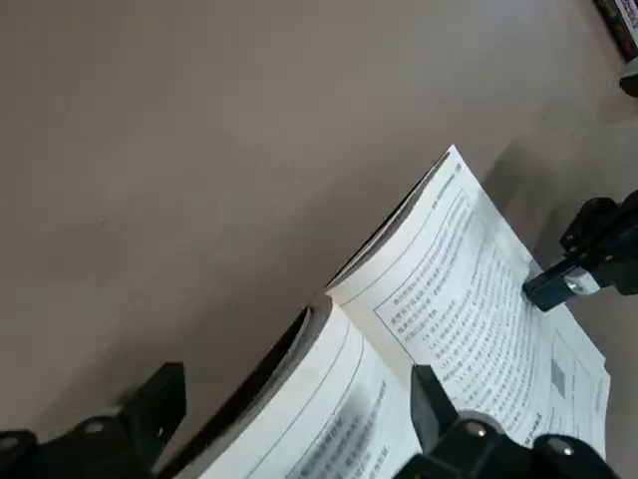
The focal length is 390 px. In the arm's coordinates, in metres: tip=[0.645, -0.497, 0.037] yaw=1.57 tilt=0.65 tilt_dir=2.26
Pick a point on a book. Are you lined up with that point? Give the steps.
Book: at (429, 293)
Where the gripper would land, going straight down: (300, 370)
Gap right in the image ≈ 0.091 m
Gap up in the image ≈ 0.040 m
Image right, in the arm's axes = (cos(yaw), sin(yaw)) = (cos(1.57), sin(1.57)) = (0.001, 1.000)
Image up, in the arm's axes = (-sin(yaw), cos(yaw)) = (-1.000, 0.001)
Move = gap right × image right + gap up × image up = 0.091 × (0.001, 1.000) + 0.040 × (-1.000, 0.001) = (-0.040, 0.091) m
Goal = tip + move = (0.645, -0.497) + (-0.040, 0.091) = (0.605, -0.406) m
Distance to move = √((-0.040)² + 0.091²) = 0.099 m
Lined up (within 0.02 m)? 0.099 ≥ 0.02, so no
